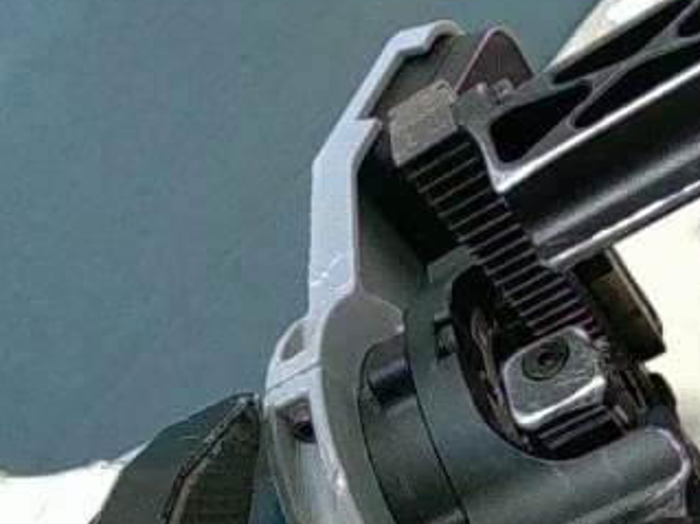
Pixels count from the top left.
point 66,36 camera distance	65.2cm
point 189,297 camera range	67.4cm
closest between point 644,189 and point 404,272	point 644,189
point 648,123 compared to point 47,202, nearer	point 648,123
